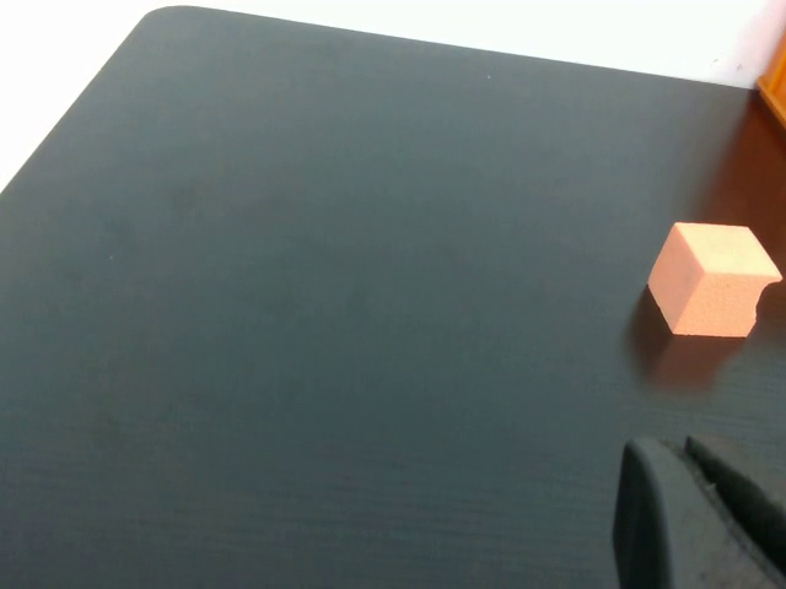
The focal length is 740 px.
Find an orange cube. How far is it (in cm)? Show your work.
Position in the image: (710, 275)
Edges: (650, 277), (771, 282)
Size in the image = √((771 - 650)² + (282 - 277)²) = 121 px
Real size ≈ 5.3 cm
Distance = focal length × real size / size in the image = 740 × 5.3 / 121 = 32.4 cm
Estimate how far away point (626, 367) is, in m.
0.316
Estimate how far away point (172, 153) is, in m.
0.395
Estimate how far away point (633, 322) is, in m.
0.339
